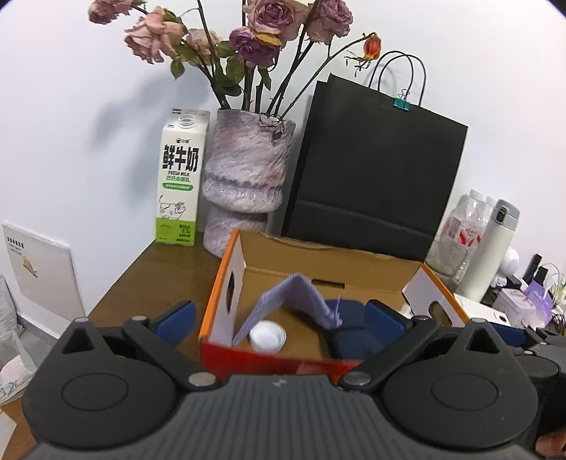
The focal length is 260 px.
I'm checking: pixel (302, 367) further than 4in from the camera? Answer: Yes
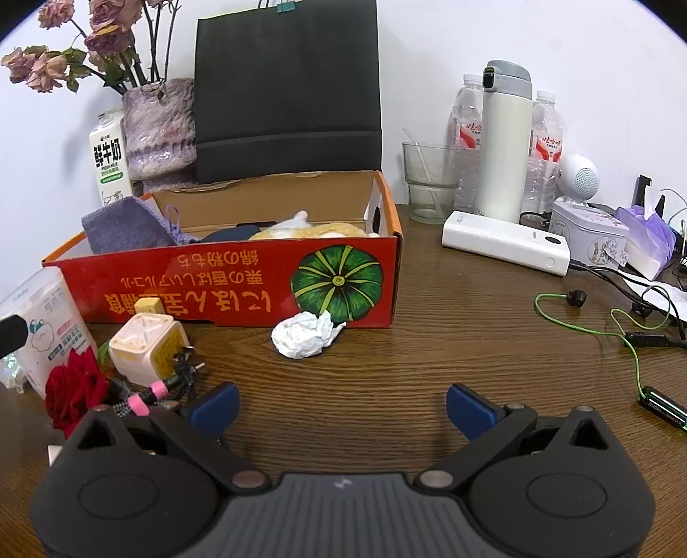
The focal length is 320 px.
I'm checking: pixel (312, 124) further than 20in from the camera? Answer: No
